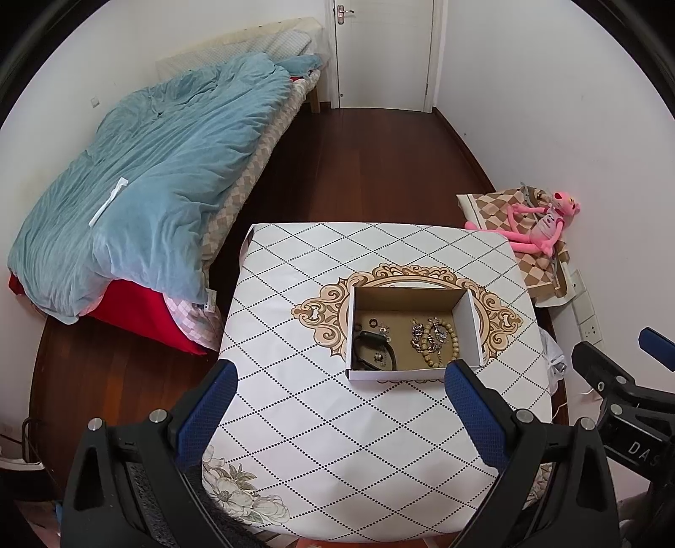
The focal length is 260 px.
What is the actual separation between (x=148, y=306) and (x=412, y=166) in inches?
58.69

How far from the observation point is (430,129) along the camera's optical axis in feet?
5.643

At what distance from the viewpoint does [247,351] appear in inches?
15.17

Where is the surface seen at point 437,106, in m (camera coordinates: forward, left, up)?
(1.788, -0.883, 1.622)

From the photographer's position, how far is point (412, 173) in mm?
1359

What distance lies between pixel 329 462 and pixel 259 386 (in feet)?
0.500

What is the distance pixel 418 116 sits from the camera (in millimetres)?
1882

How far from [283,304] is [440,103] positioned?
2.299 meters

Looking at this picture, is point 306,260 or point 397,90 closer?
point 306,260

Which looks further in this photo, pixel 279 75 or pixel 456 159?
pixel 456 159

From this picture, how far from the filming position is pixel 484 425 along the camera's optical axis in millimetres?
72

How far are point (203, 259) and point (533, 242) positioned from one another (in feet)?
3.388

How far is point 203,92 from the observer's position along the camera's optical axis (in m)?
1.113

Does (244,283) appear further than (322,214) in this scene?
No

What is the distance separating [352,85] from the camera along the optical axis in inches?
69.16

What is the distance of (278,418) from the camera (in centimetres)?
33.0

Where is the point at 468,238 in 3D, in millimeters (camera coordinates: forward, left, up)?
(494, -273, 101)

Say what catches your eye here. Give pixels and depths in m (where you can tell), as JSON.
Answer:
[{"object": "black strap-like band", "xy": [373, 343]}, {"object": "white diamond-patterned cloth", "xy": [321, 421], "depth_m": 0.328}]
